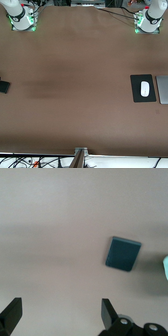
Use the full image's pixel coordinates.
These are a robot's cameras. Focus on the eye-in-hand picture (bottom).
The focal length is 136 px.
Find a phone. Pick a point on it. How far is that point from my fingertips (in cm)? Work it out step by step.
Where the fingertips would meet: pixel (62, 301), depth: about 16.4 cm
Phone: pixel (123, 253), depth: about 36.1 cm
Forward = object depth - fingertip depth = 36.1 - 16.4 = 19.7 cm
Right of the fingertips: about 14.8 cm
Down from the fingertips: about -5.6 cm
Total distance = sqrt(forward^2 + right^2 + down^2) = sqrt(19.7^2 + 14.8^2 + (-5.6)^2) = 25.3 cm
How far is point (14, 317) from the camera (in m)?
0.13
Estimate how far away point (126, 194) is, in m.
0.32
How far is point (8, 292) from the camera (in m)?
0.53
